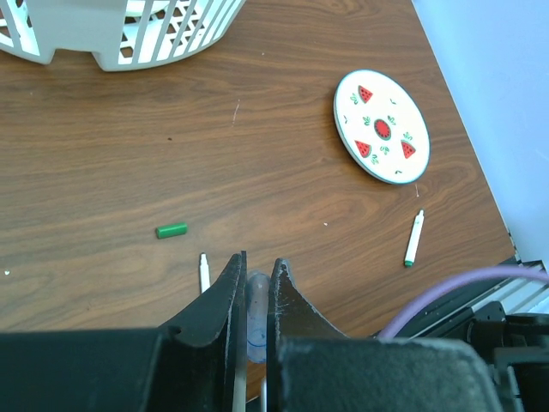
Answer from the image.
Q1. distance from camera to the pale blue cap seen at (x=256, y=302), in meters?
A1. Roughly 0.122 m.

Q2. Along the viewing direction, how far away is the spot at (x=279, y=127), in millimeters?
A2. The depth is 475 mm.

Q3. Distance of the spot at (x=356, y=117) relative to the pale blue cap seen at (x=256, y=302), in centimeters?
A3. Around 47.9 cm, point to point.

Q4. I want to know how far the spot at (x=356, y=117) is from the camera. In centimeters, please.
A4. Maybe 54.4 cm.

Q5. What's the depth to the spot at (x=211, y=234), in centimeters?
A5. Maybe 38.5 cm.

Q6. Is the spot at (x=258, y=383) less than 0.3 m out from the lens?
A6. no

